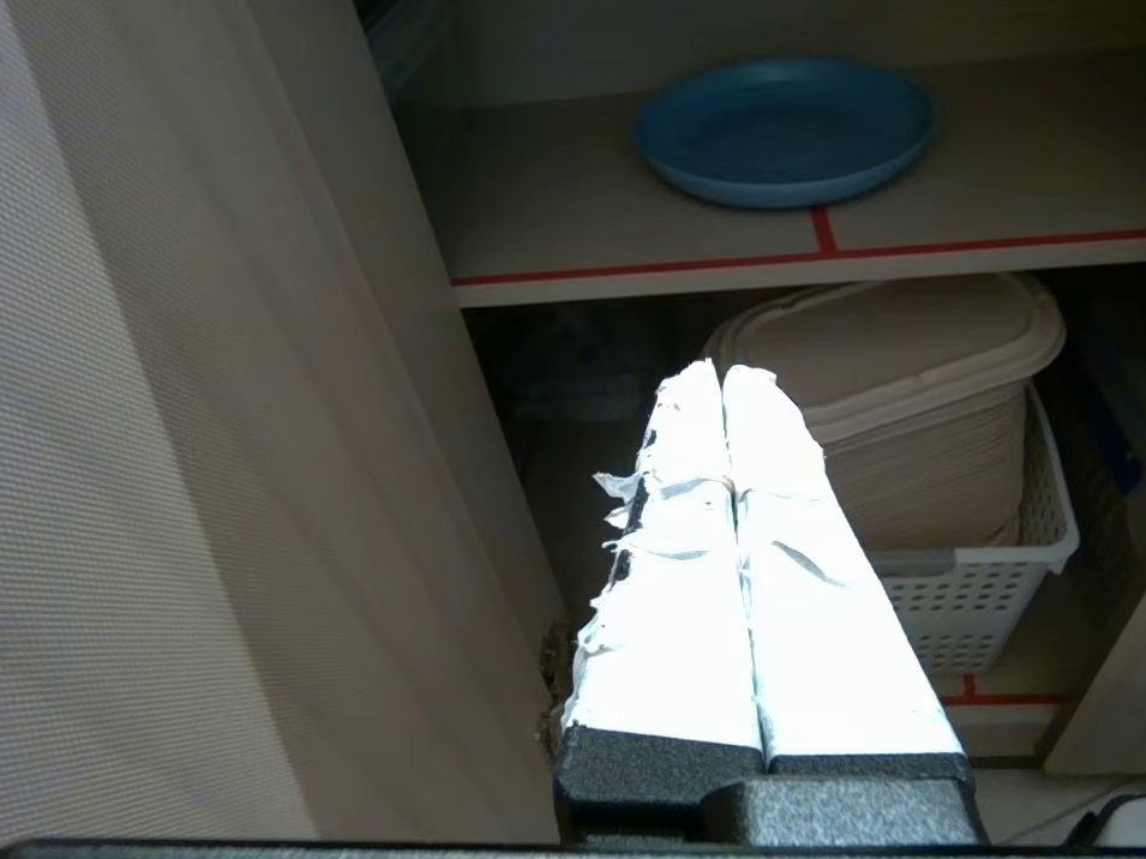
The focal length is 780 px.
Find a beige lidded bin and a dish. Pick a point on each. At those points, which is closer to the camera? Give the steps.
Beige lidded bin: pixel (906, 395), depth ~ 49.0 cm
Dish: pixel (786, 130), depth ~ 54.4 cm
Depths: 49.0 < 54.4
Closer to the camera: beige lidded bin
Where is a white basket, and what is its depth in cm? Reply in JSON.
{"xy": [965, 589], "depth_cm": 57.1}
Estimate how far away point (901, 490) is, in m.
0.543
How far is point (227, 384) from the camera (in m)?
0.242
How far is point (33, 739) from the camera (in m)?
0.180
